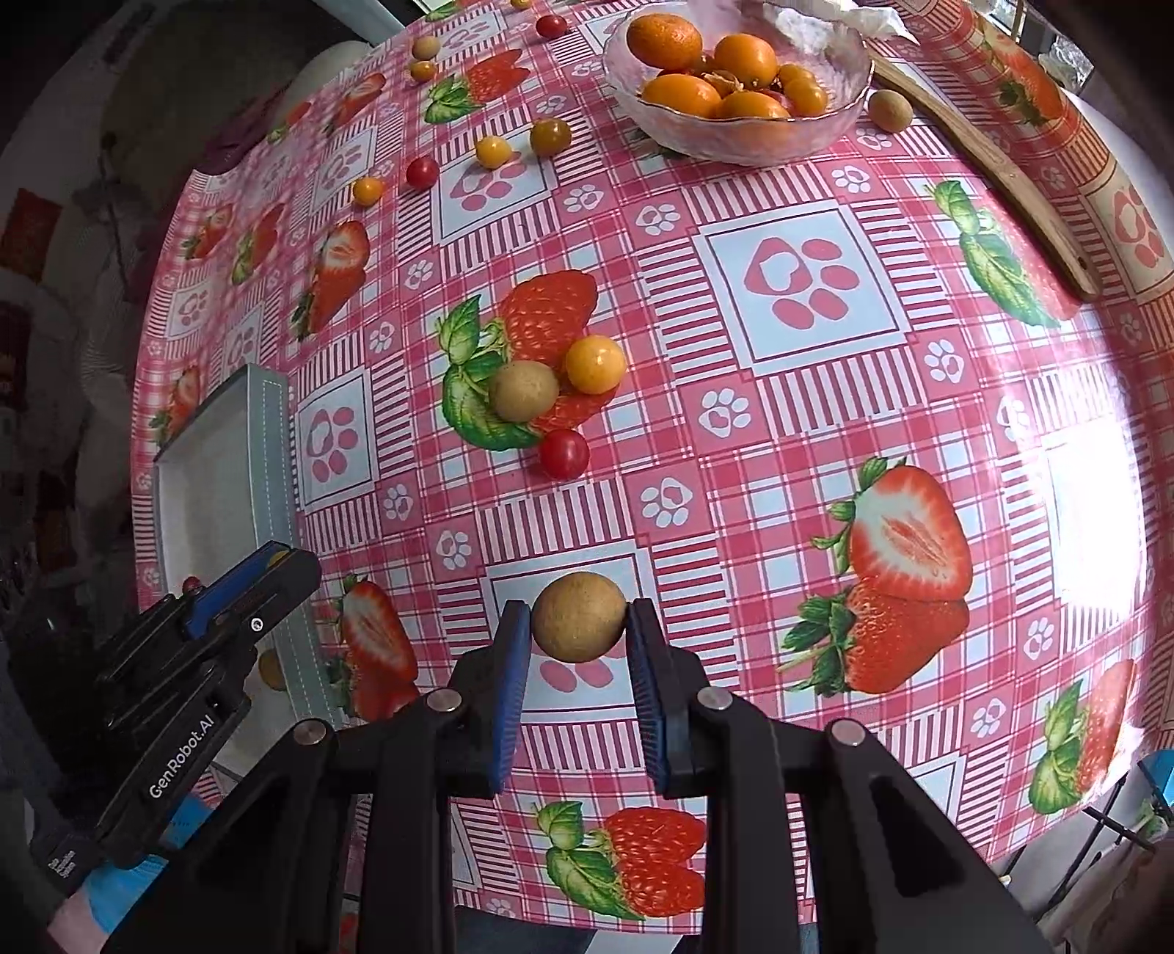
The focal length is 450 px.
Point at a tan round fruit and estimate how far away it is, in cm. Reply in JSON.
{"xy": [577, 621], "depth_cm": 11.2}
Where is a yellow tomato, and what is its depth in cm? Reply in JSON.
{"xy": [596, 362], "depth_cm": 15.9}
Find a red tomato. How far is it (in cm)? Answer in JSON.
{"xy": [564, 455], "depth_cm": 16.6}
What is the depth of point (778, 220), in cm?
15.2
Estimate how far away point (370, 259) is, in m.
0.232
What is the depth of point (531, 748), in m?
0.185
